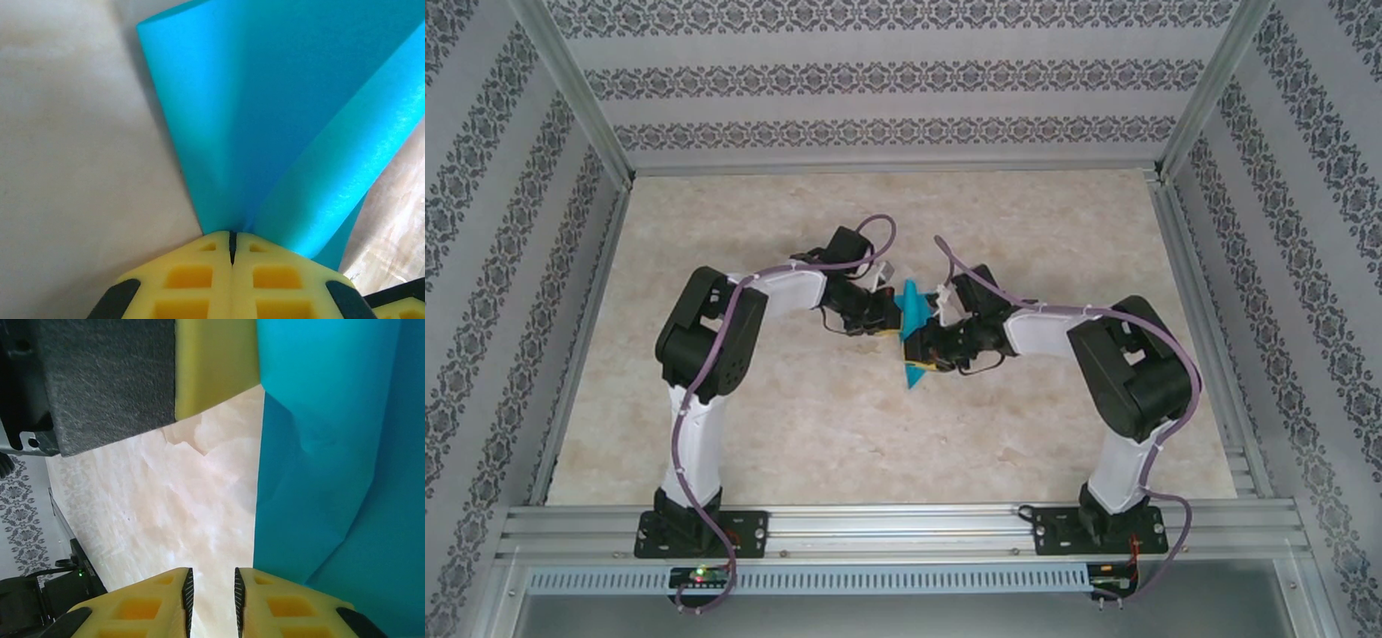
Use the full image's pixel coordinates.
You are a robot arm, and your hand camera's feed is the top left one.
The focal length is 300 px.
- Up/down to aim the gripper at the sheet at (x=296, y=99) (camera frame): up
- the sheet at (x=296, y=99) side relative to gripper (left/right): right
